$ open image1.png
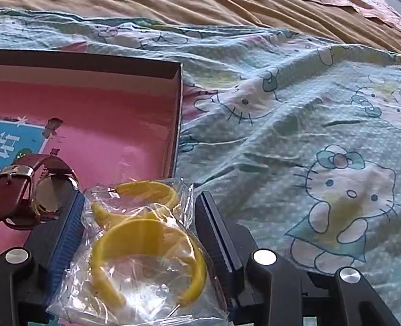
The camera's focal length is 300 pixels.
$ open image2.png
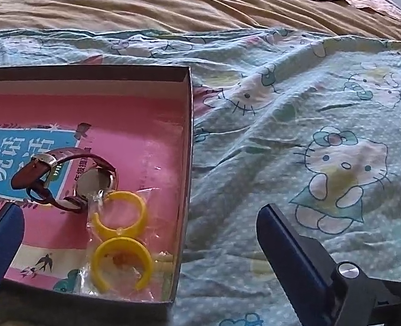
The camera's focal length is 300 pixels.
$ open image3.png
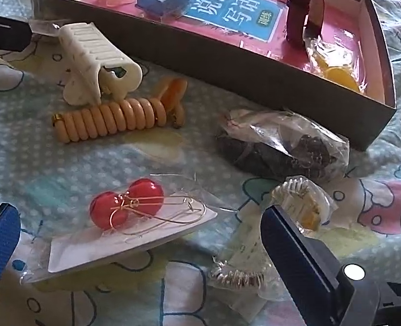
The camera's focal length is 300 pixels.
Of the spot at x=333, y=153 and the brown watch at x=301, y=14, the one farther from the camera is the brown watch at x=301, y=14.
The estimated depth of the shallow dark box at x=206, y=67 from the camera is 19.3 centimeters.
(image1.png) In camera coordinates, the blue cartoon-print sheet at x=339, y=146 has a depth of 25.0 centimeters.
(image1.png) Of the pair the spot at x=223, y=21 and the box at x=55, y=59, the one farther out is the spot at x=223, y=21.
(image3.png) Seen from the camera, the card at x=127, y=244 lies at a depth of 10.9 centimeters.
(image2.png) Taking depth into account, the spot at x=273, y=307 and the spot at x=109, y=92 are 25.9 centimeters apart.
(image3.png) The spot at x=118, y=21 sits 18.7 centimeters from the camera.
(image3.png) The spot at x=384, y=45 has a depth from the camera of 20.8 centimeters.
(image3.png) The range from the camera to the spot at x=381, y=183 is 17.0 centimeters.
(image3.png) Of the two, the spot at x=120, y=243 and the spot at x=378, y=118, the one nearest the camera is the spot at x=120, y=243.
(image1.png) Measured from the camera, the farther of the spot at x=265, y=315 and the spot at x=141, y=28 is the spot at x=141, y=28.
